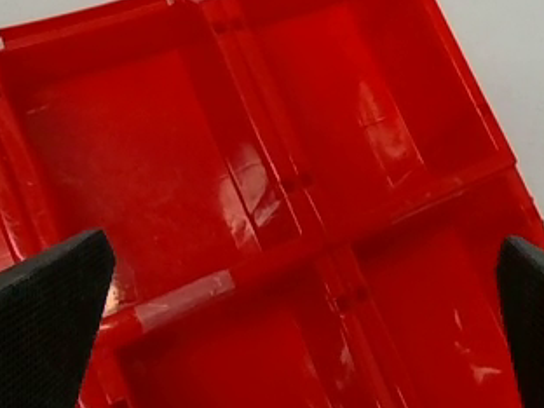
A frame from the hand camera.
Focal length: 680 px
Need depth of the tray at pixel (278, 199) from the camera. -> The tray at pixel (278, 199) sits about 339 mm away.
please estimate depth for the spot at pixel (119, 49) -> About 396 mm.
Is the spot at pixel (65, 253) nearer the camera than the spot at pixel (407, 124), or is it the reverse? -> The spot at pixel (65, 253) is closer to the camera.
